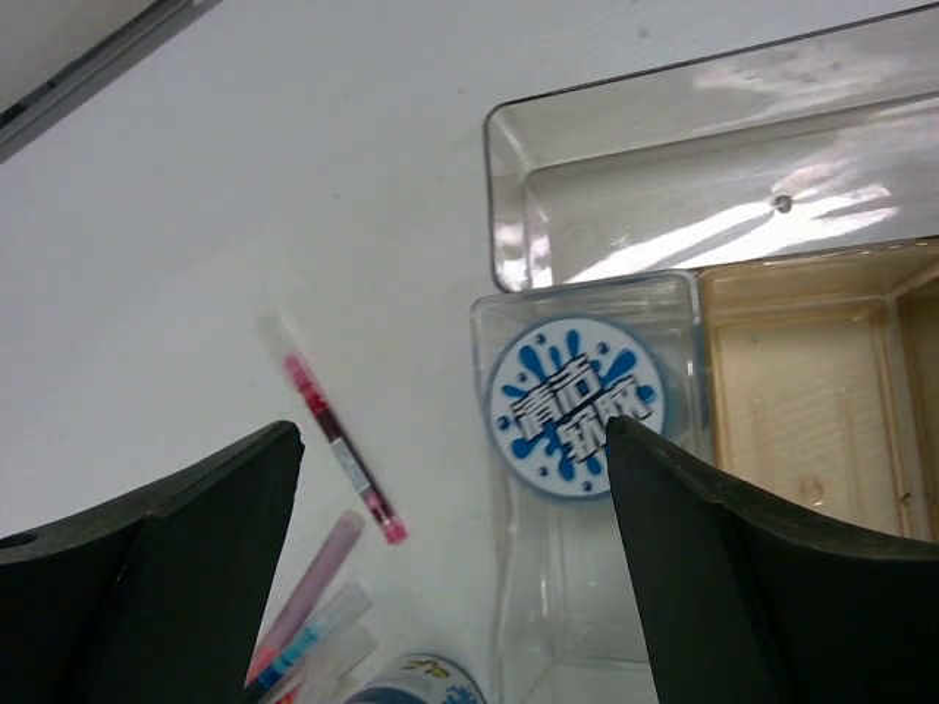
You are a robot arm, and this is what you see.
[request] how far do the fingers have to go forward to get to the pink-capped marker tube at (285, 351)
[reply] 127 millimetres.
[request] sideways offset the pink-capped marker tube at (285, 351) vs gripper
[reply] Left: 97 millimetres.
